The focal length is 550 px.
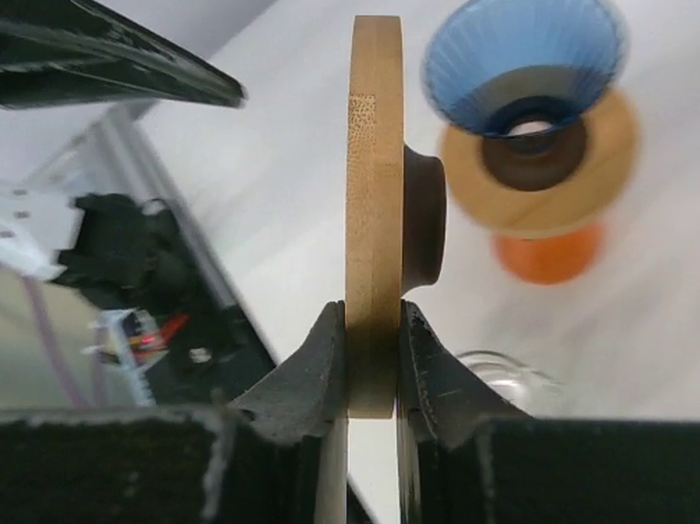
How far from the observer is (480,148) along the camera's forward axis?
0.34m

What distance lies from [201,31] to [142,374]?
0.45m

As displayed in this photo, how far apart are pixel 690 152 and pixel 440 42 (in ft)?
0.89

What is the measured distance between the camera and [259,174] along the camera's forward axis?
591mm

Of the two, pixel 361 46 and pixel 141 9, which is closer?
pixel 361 46

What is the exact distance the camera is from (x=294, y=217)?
554mm

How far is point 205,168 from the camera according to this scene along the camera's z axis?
0.63 meters

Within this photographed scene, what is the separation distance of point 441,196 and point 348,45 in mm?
513

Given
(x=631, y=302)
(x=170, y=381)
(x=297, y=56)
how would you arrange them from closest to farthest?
(x=631, y=302)
(x=170, y=381)
(x=297, y=56)

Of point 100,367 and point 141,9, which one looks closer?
point 100,367

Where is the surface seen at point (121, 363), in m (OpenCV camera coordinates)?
(-0.232, 0.104, 0.567)

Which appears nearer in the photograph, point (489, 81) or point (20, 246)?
point (489, 81)

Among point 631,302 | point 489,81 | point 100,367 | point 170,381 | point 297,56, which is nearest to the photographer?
point 489,81

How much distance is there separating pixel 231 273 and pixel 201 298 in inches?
1.52

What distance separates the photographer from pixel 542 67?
308 mm

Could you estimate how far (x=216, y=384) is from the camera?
512mm

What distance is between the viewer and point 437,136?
52.2 cm

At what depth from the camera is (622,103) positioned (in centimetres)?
31.3

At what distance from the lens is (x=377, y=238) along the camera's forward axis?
0.367 ft

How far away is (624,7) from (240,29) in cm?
48.0

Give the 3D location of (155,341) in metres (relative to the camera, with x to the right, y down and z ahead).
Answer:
(-0.195, 0.079, 0.557)

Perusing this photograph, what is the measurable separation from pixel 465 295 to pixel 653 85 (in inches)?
9.77

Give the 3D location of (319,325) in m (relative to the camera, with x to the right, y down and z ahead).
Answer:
(-0.007, 0.014, 0.122)
